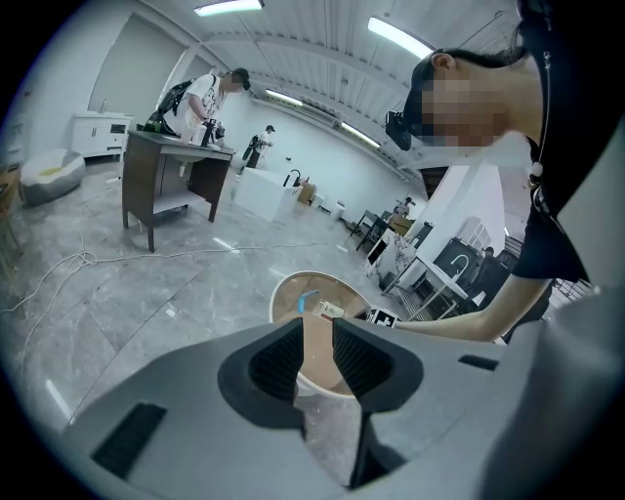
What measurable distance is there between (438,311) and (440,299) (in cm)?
16.2

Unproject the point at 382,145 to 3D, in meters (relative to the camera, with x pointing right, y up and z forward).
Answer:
(1.769, 2.640, 3.198)

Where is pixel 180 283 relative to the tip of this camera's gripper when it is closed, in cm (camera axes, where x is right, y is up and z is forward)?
(-83.2, -17.7, 59.9)

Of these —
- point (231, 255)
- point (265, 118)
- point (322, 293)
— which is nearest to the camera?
point (322, 293)

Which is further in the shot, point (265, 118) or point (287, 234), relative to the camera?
point (265, 118)

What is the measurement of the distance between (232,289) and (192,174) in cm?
126.5

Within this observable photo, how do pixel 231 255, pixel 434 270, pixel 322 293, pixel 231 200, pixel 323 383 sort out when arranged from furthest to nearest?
pixel 231 200, pixel 434 270, pixel 231 255, pixel 322 293, pixel 323 383

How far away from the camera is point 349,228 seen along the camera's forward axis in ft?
15.300

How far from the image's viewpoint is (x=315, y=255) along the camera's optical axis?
196.2cm

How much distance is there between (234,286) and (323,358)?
730 mm

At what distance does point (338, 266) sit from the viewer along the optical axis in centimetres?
204.7

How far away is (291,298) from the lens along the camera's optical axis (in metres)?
0.691

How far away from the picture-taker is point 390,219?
122.75 inches

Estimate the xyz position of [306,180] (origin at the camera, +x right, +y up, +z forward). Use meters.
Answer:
(-0.254, 2.093, 4.423)

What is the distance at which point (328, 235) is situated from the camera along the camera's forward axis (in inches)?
116.75

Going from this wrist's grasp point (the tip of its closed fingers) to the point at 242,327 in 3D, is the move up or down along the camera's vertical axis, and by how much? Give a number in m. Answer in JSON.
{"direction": "down", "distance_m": 0.414}

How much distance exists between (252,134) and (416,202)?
6248 mm

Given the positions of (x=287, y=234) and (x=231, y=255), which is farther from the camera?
(x=287, y=234)

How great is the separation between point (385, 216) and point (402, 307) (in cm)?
253.2

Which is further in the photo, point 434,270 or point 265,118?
point 265,118

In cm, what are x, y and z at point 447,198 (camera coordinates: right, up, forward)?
(250.1, 89.4, 213.7)

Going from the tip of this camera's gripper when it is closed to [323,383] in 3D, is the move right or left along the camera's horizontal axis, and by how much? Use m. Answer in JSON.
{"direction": "right", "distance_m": 0.034}

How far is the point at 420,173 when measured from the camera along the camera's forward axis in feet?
11.202

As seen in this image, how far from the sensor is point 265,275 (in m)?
1.185

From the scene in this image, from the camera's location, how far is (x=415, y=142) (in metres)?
2.531

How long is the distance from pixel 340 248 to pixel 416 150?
317.9 cm

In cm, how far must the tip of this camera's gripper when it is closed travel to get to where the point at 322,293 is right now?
73.5
